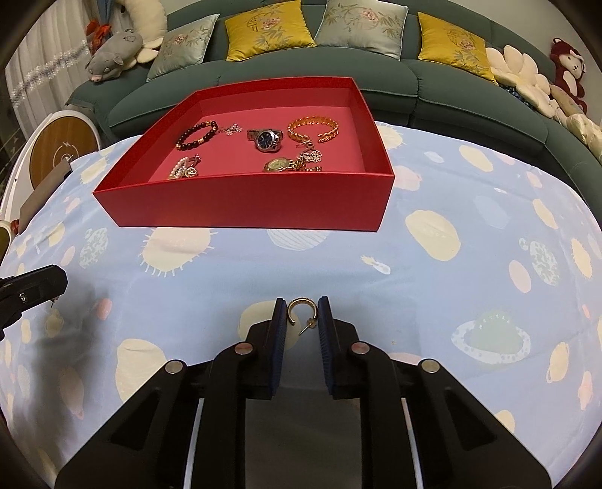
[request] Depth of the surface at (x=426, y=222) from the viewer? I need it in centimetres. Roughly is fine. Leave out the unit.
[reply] 16
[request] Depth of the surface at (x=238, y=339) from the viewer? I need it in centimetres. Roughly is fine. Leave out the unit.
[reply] 12
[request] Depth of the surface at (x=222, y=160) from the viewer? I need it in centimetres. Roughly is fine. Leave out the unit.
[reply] 22
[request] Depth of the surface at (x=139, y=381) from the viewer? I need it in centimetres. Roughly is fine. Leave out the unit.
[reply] 10
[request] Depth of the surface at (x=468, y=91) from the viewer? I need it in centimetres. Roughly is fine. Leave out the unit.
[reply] 52
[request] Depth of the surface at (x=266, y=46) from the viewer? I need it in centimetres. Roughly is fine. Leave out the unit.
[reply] 76
